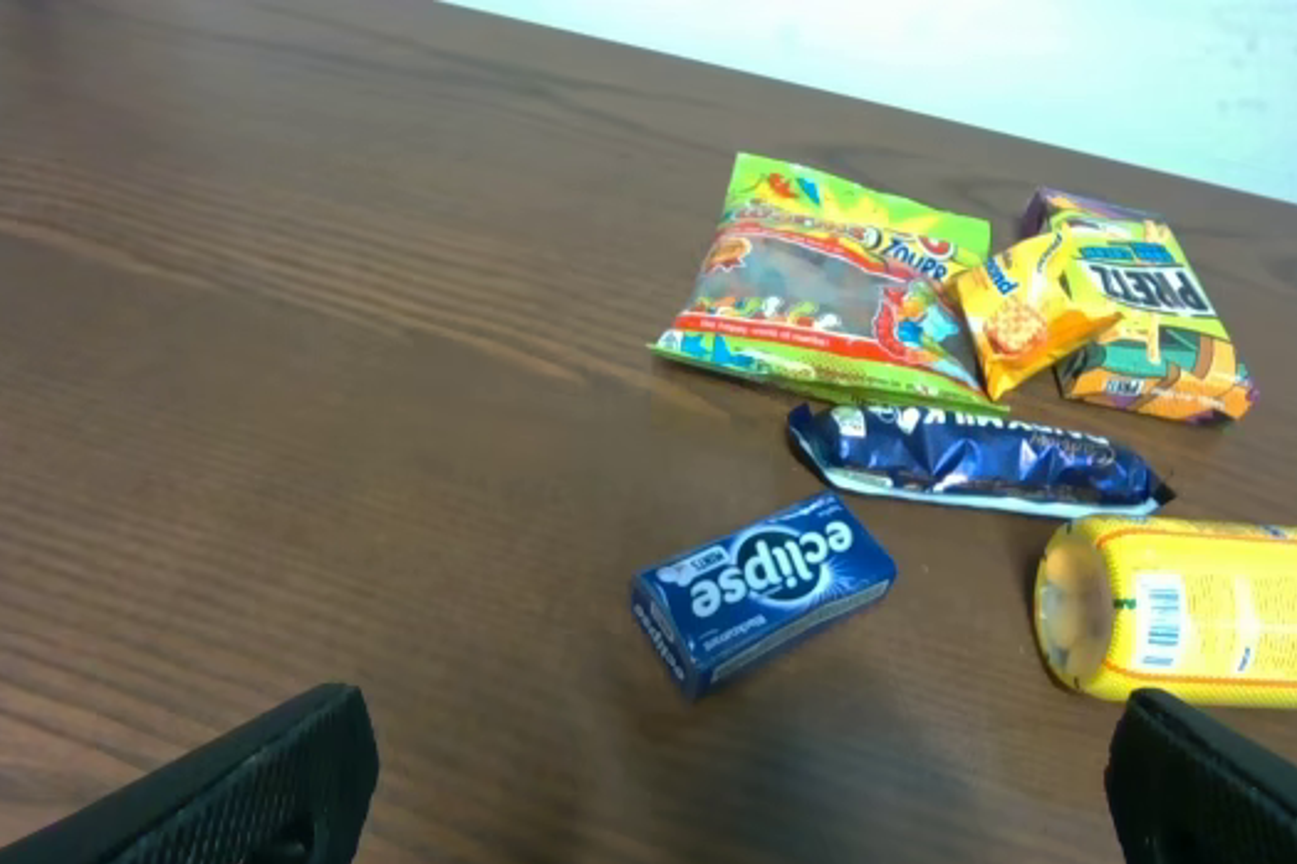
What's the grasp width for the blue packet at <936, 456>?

It measures about 34mm.

